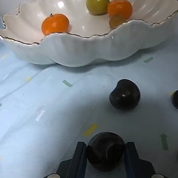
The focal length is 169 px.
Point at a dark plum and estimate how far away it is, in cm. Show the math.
Location: (106, 150)
Edge pixels: (93, 167), (116, 134)
Size in pixels = sqrt((116 - 93)^2 + (167 - 134)^2) = 40 px
Real size: about 2.9 cm
Depth = focal length * real size / size in pixels = 169 * 2.9 / 40 = 12.3 cm
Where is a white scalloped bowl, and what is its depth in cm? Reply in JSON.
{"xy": [107, 46], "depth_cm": 14.9}
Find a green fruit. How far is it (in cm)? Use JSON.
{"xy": [98, 3], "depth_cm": 28.0}
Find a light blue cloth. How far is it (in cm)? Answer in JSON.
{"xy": [25, 123], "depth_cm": 15.7}
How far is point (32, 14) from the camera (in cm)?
26.9
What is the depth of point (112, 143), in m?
0.12
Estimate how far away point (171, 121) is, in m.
0.14
